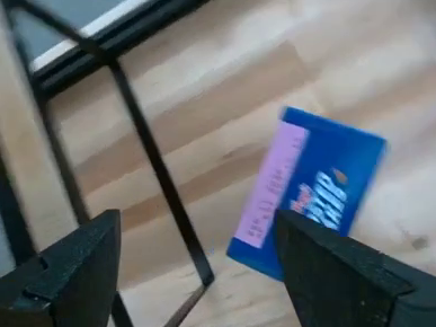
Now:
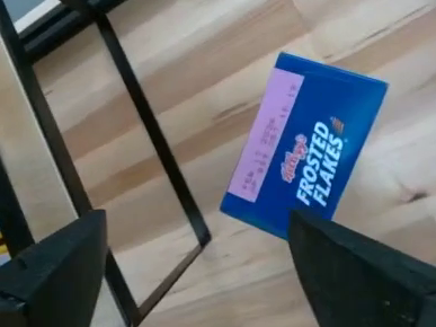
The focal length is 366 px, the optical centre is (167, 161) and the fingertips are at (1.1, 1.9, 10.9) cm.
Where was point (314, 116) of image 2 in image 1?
[317, 167]
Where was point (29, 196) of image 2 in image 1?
[42, 234]
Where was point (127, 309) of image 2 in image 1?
out of view
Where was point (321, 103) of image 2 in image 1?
[325, 155]
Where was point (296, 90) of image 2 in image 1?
[301, 143]
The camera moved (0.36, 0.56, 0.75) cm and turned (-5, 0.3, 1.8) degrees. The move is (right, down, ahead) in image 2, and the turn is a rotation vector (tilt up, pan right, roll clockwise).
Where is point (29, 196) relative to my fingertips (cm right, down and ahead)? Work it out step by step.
In image 1: (42, 234)
Lens distortion: small
Corrected for the turn = (42, 234) rotated by (5, -0.3, -1.8) degrees = (43, 205)
Disparity in x = 43 − 29 = 14 px
Pixels from centre = 43 − 167 = -124 px
Depth = (focal length × move right − pixels from centre × move ahead) / disparity = (366 × 0.36 − (-124) × 0.75) / 14 = (131.76 − (-93)) / 14 = 224.76 / 14 = 16.1 cm
Right of the camera = (x − centre x) × depth / focal length = (29 − 167) × 16.1 / 366 = -6.1 cm
Down from the camera = (y − centre y) × depth / focal length = (196 − 161) × 16.1 / 366 = 1.5 cm
Offset = (right, down, depth) − fingertips = (-6.1, 1.5, 16.1) − (1.1, 1.9, 10.9) = (-7.2, -0.4, 5.2) cm
Is that point where the fingertips would close? no
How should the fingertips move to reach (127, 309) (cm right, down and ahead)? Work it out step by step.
In image 1: out of view, so can't triangulate
Depth ≈ 14.9 cm
Right of the camera = (x − centre x) × depth / focal length = (127 − 167) × 14.9 / 366 = -1.6 cm
Down from the camera = (y − centre y) × depth / focal length = (309 − 161) × 14.9 / 366 = 6.0 cm
Offset = (right, down, depth) − fingertips = (-1.6, 6.0, 14.9) − (1.1, 1.9, 10.9) = (-2.7, 4.1, 4.0) cm
Is that point where the fingertips would close? no
